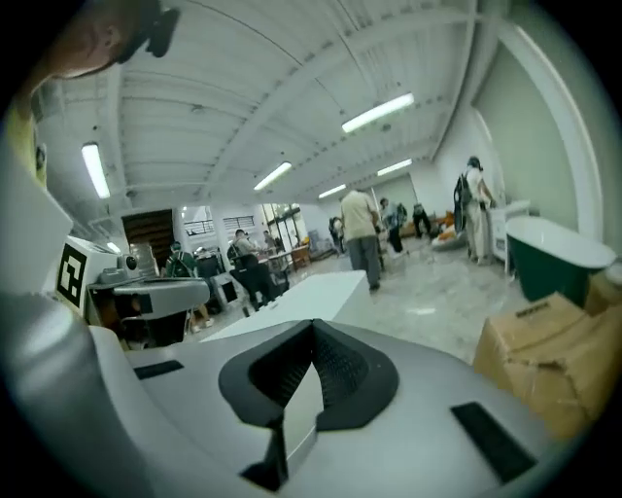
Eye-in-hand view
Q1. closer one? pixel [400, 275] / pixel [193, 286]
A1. Pixel [193, 286] sits closer.

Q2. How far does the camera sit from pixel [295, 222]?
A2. 521 centimeters or so.

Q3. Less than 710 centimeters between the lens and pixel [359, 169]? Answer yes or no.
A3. yes

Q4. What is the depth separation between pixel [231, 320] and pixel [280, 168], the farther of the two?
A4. 36 centimeters farther.

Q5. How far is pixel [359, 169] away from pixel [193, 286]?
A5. About 534 centimeters.

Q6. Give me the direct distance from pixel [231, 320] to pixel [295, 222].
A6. Roughly 375 centimeters in a straight line.

